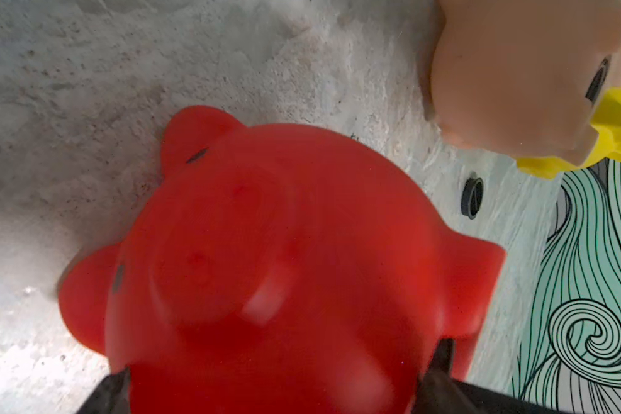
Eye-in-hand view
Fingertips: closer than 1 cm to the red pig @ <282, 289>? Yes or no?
No.
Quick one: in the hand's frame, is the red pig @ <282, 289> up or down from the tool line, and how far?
Up: 2.2 cm.
